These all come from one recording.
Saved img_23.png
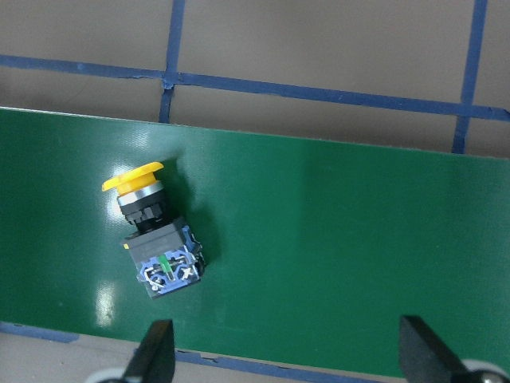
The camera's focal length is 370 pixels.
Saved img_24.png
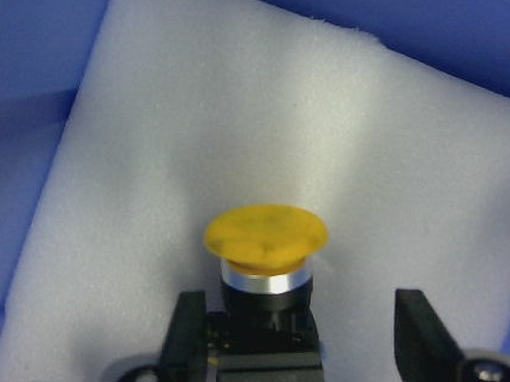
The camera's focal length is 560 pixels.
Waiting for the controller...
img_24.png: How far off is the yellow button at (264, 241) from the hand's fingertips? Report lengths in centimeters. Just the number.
2.5
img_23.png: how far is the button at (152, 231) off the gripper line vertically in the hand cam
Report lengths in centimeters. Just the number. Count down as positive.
-2.5
